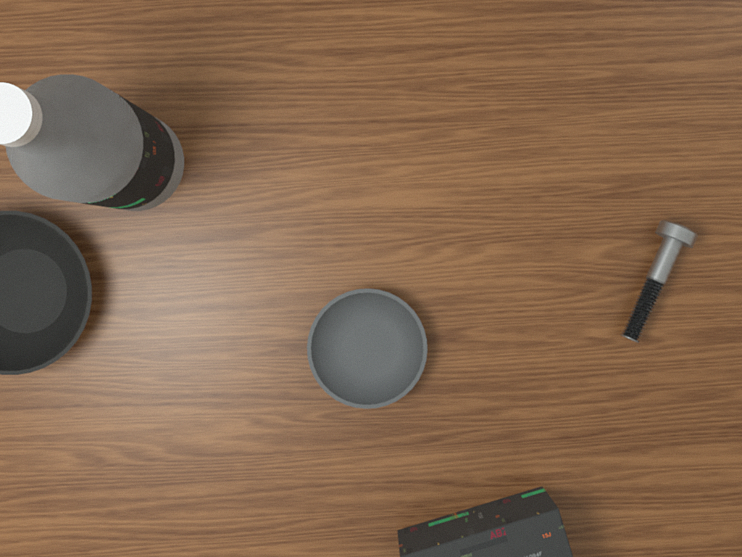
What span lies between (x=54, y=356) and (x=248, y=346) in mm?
146

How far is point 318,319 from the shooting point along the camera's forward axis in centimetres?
80.5

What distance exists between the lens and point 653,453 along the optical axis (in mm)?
833

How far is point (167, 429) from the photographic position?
83.2cm

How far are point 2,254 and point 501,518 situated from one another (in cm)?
43.0

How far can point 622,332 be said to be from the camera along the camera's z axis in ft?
2.67

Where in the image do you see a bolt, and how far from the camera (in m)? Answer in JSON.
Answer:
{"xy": [659, 273], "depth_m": 0.806}

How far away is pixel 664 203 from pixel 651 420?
0.557 feet

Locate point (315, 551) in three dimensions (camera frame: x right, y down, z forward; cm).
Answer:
(-4.4, 21.5, 83.5)

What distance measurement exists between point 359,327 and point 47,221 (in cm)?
24.8

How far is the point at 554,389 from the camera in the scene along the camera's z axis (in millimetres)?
831

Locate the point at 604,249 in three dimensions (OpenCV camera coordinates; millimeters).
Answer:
(182, -23, 828)

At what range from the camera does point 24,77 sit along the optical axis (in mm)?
823

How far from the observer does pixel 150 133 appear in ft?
2.31

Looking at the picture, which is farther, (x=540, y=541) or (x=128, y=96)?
(x=128, y=96)

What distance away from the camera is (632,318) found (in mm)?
813
